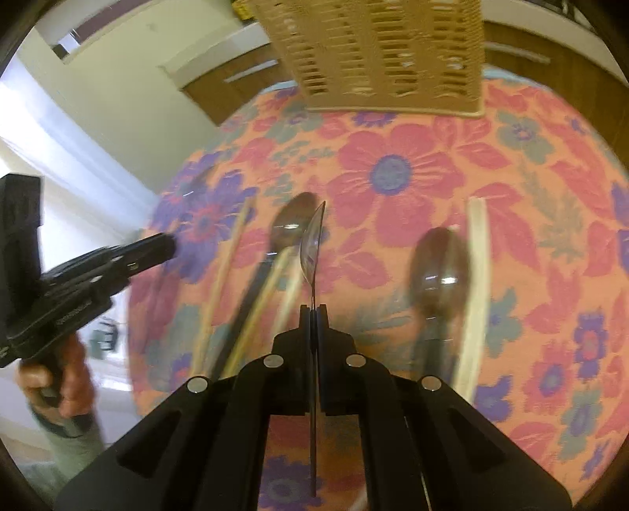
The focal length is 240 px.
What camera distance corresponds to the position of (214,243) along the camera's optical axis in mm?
198

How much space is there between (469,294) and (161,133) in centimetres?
64.2

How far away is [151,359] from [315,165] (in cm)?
23.5

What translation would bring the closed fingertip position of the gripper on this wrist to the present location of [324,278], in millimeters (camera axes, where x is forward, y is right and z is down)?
(18, 6, -23)

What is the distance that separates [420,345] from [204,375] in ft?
0.49

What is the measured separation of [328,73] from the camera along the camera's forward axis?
6.85 inches

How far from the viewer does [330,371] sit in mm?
75

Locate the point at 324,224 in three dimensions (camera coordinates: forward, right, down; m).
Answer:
(0.162, 0.008, -0.021)

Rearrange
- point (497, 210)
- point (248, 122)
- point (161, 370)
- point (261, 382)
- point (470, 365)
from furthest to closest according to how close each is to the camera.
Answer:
point (248, 122)
point (161, 370)
point (497, 210)
point (470, 365)
point (261, 382)

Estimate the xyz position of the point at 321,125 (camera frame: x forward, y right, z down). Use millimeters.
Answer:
(210, 8, -126)

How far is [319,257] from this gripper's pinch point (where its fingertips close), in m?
0.04

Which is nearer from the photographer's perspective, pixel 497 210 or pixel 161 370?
pixel 497 210

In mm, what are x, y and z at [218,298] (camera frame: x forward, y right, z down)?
(172, -72, 33)

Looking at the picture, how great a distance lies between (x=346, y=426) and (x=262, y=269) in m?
0.11

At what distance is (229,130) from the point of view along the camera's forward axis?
280 mm

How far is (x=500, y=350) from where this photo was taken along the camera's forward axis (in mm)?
91

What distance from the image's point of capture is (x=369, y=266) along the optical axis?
13.9 centimetres

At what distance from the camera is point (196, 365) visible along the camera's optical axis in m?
0.16

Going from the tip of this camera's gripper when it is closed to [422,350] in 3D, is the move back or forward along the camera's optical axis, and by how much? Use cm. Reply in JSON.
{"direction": "back", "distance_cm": 2.0}

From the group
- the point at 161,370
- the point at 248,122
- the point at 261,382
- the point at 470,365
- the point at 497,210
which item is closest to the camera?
the point at 261,382

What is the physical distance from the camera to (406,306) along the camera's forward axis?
122 mm

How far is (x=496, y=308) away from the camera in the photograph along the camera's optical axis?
0.330 feet

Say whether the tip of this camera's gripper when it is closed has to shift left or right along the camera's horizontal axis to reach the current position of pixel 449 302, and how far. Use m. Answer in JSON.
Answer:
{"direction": "right", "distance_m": 0.071}

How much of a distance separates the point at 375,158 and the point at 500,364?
162 millimetres

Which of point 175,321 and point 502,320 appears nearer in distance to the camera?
point 502,320

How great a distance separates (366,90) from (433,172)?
0.336 ft

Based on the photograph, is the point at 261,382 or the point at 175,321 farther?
the point at 175,321
